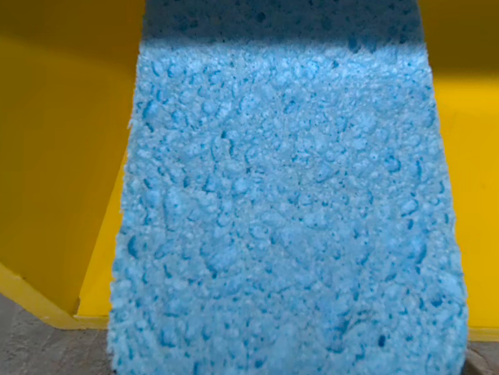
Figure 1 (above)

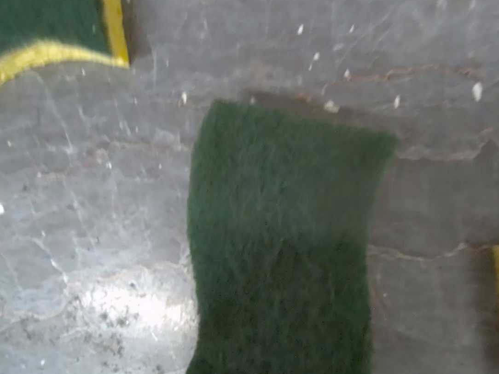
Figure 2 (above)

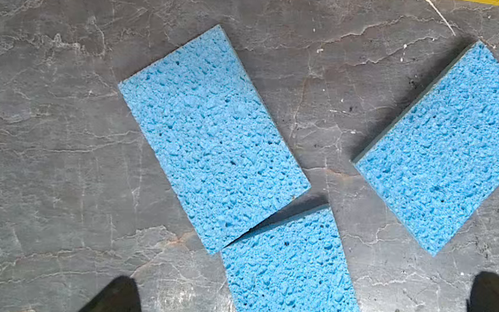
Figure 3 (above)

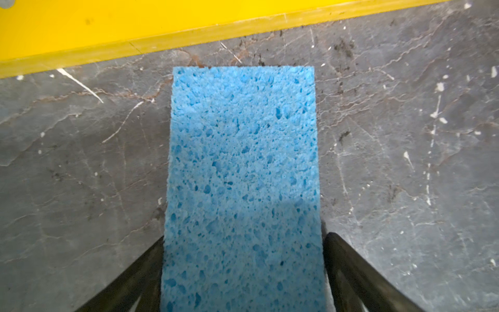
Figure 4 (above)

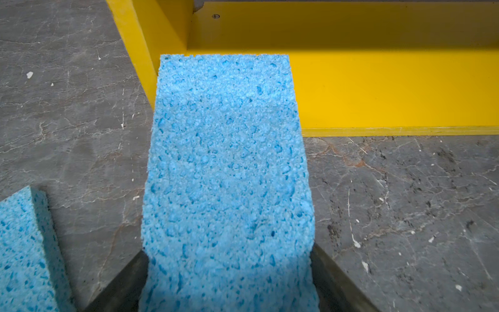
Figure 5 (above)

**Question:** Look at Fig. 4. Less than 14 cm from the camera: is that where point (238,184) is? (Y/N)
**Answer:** Y

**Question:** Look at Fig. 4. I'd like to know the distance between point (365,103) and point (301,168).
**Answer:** Roughly 5.7 cm.

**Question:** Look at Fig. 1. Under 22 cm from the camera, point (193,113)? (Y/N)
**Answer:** Y

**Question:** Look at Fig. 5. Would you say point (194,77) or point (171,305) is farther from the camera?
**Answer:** Looks like point (194,77).

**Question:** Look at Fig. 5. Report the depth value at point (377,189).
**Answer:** Estimated at 17.4 cm.

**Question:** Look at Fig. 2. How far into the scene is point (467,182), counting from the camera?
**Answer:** Point (467,182) sits about 12.3 cm away.

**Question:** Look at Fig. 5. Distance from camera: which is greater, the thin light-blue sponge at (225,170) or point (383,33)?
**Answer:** Point (383,33), by depth.

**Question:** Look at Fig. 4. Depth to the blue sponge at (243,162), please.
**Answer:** Around 8.6 cm.

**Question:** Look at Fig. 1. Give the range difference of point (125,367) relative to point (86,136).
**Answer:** -6.2 cm, approximately.

